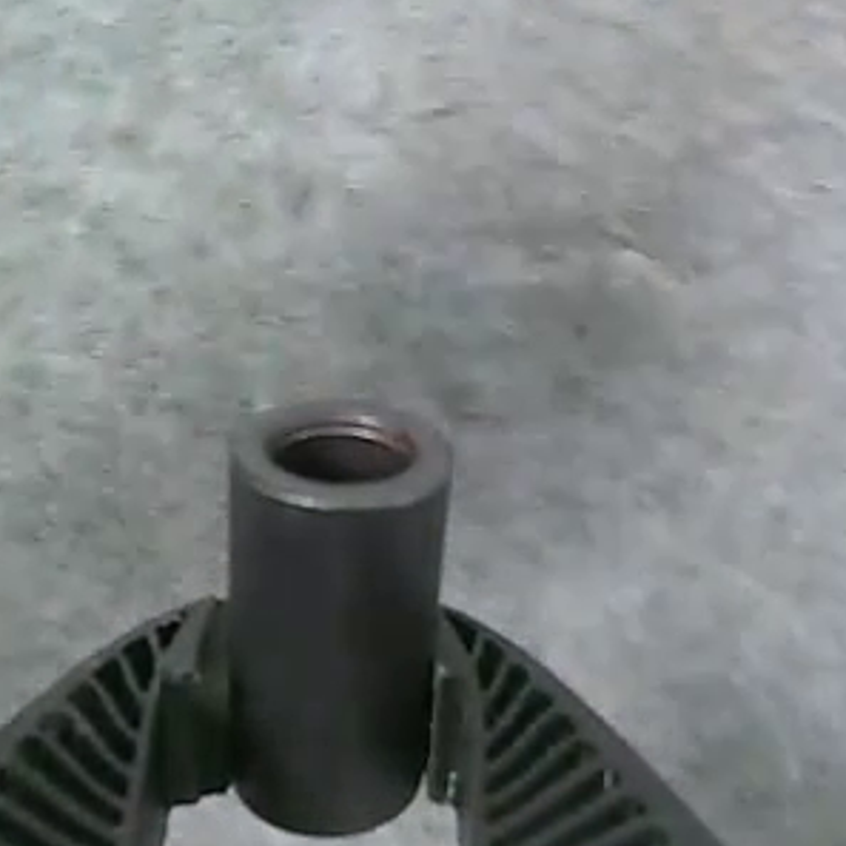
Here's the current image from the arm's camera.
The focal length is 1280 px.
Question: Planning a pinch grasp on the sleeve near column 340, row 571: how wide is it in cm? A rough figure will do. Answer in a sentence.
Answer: It measures about 2 centimeters.

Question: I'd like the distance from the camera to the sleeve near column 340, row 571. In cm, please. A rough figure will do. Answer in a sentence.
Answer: I'd estimate 11 centimeters.

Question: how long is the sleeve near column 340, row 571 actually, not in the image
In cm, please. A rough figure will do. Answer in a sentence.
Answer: I'd put the sleeve near column 340, row 571 at 4 centimeters.

